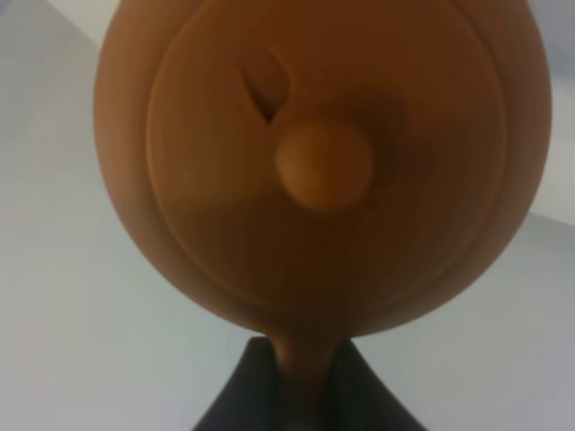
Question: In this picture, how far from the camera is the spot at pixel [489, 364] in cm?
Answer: 36.2 cm

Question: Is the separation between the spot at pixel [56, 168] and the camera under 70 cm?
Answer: yes

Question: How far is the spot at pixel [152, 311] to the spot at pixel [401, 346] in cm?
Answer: 17.9 cm

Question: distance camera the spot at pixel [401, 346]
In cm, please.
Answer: 38.0 cm

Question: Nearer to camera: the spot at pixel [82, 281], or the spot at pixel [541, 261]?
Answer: the spot at pixel [541, 261]

